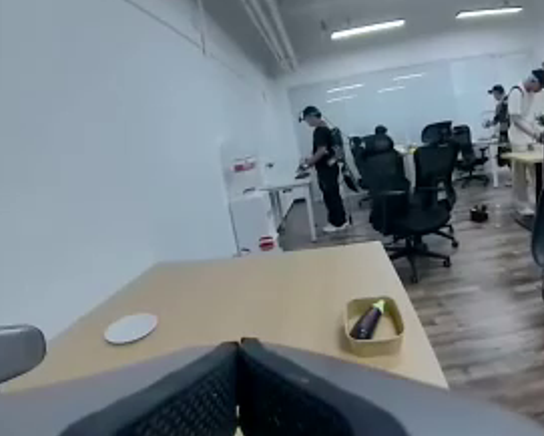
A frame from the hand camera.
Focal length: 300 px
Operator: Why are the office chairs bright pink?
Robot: They aren't pink; the office chairs are black.
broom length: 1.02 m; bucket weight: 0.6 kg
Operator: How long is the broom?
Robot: The broom is 1.02 m long.
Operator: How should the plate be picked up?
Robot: Grip it gently by the rim and keep it level.
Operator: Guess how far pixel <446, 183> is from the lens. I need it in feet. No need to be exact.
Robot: Close to 8 ft.
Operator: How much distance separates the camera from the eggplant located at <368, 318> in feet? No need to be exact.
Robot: It's about 2 ft away.
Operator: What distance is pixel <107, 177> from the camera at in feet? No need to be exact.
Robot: Depth: 4 ft.
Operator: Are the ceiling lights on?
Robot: Yes, they're lit.
